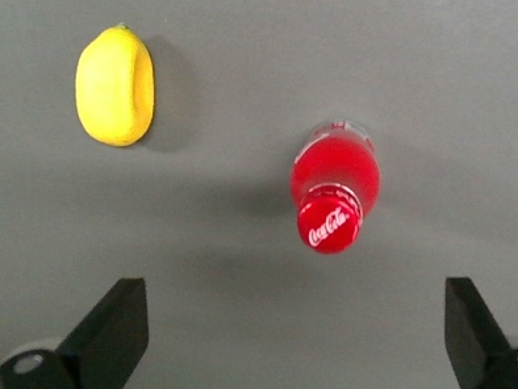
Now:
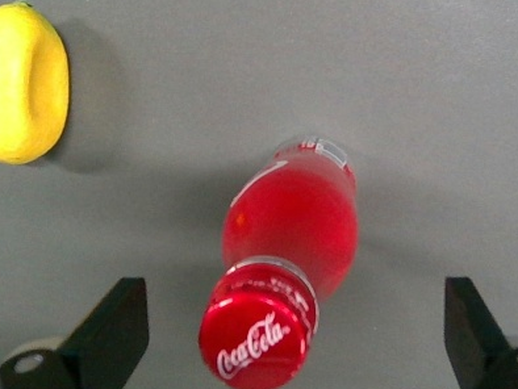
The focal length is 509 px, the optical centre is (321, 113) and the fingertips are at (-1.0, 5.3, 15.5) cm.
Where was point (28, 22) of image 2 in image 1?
[129, 41]
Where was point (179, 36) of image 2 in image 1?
[236, 46]
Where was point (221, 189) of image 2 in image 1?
[272, 163]
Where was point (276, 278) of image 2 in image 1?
[339, 190]
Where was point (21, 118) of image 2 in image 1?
[129, 111]
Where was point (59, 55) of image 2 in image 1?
[148, 64]
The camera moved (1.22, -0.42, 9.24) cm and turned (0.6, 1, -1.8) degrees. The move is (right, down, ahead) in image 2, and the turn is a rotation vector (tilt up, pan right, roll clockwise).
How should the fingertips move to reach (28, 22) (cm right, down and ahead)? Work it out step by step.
Match in image 1: (129, 41)
Lens distortion: small
Corrected for the turn = (129, 41) rotated by (-0.6, -1, 1.8) degrees = (121, 40)
Parallax in x = 121 - 28 = 93 px
Pixels from centre = 121 - 321 = -200 px
Depth = (focal length * move right - pixels from centre * move ahead) / parallax = (509 * 1.22 - (-200) * 9.24) / 93 = (620.98 - (-1848)) / 93 = 2468.98 / 93 = 26.5 cm
Right of the camera ≈ -15.4 cm
Down from the camera ≈ -4.8 cm
Offset = (right, down, depth) - fingertips = (-15.4, -4.8, 26.5) - (-1.0, 5.3, 15.5) = (-14.4, -10.1, 11.0) cm
Between the fingers? no
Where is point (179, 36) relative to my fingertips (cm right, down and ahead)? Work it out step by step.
Match in image 1: (236, 46)
Lens distortion: small
Corrected for the turn = (236, 46) rotated by (-0.6, -1, 1.8) degrees = (229, 48)
Parallax in x = 229 - 179 = 50 px
Pixels from centre = 229 - 321 = -92 px
Depth = (focal length * move right - pixels from centre * move ahead) / parallax = (509 * 1.22 - (-92) * 9.24) / 50 = (620.98 - (-850.08)) / 50 = 1471.06 / 50 = 29.4 cm
Right of the camera = (x - centre x) * depth / focal length = (179 - 321) * 29.4 / 509 = -8.2 cm
Down from the camera = (y - centre y) * depth / focal length = (36 - 113) * 29.4 / 509 = -4.4 cm
Offset = (right, down, depth) - fingertips = (-8.2, -4.4, 29.4) - (-1.0, 5.3, 15.5) = (-7.2, -9.7, 13.9) cm
Between the fingers? no
